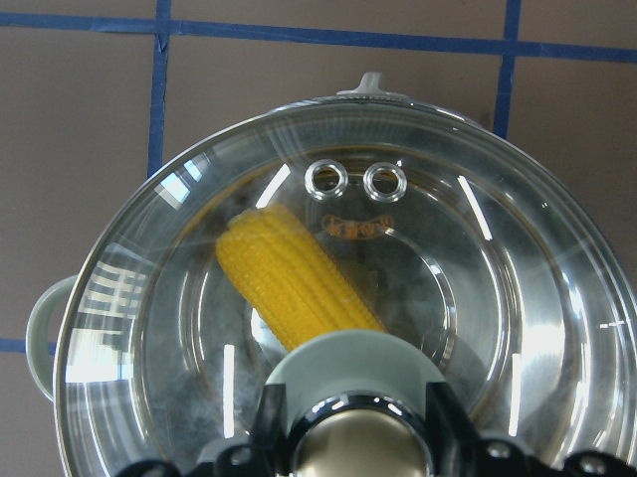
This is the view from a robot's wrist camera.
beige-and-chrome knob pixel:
(x=358, y=448)
